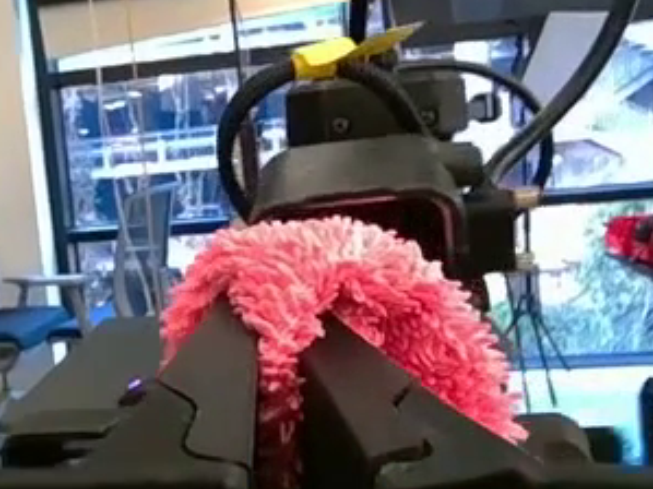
From the lens, the surface at (x=599, y=118) is about 3.5 m away.
Measured point to point, the surface at (x=599, y=118) and the surface at (x=84, y=79) are 2.5 m apart.
From the look of it, the surface at (x=630, y=293) is 3.5 m from the camera.
The z-distance from the camera to the surface at (x=608, y=134) is 3.5 m.
The distance from the camera to the surface at (x=212, y=57) is 3.5 m.
